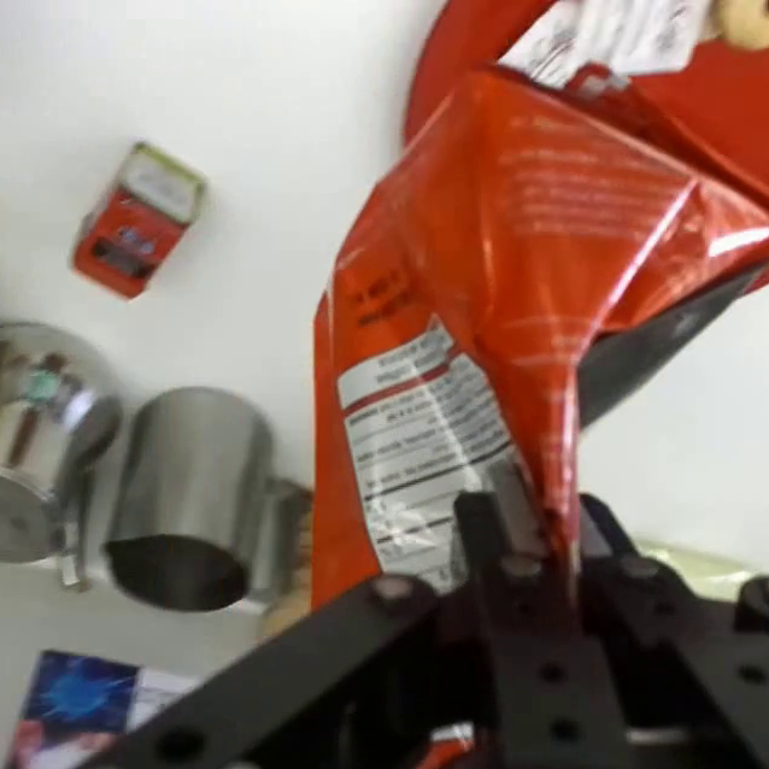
Query: How wide does the hand have to open to take the box at 146,212 in millimeters? Return JSON.
Result: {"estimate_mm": 43}
Query: How long is the box at 146,212 in millimeters? Return JSON.
Result: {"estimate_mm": 81}
Query: Camera distance of the box at 146,212 in millimeters? Return JSON.
Result: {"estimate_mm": 478}
